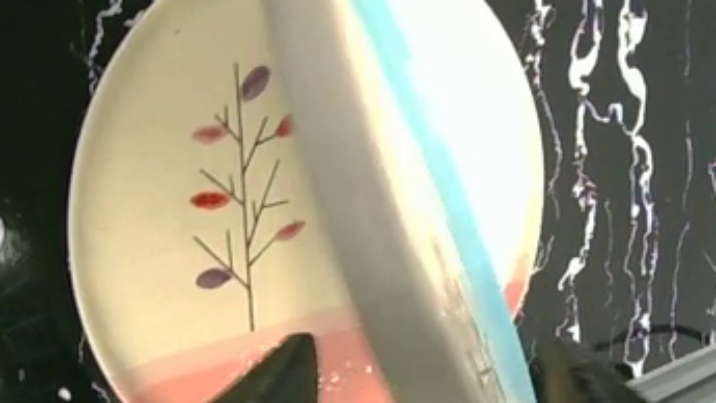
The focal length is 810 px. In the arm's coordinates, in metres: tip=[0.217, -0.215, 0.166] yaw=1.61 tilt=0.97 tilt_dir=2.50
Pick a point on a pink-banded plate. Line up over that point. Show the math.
Pink-banded plate: at (179, 221)
Where the gripper would land: (127, 248)
Gap right in the image ≈ 0.017 m
Gap up in the image ≈ 0.007 m
Image right, in the arm's axes = (cos(yaw), sin(yaw)) = (cos(1.61), sin(1.61)) = (-0.039, 0.999)
Image up, in the arm's axes = (-sin(yaw), cos(yaw)) = (-0.999, -0.039)
Move = gap right * image right + gap up * image up = 0.017 * (-0.039, 0.999) + 0.007 * (-0.999, -0.039) = (-0.008, 0.017) m
Goal = tip + move = (0.217, -0.215) + (-0.008, 0.017) = (0.209, -0.198) m
Length of the move = sqrt((-0.008)^2 + 0.017^2) = 0.019 m
Lined up before the move (within 0.02 m)? 0.019 < 0.02, so yes
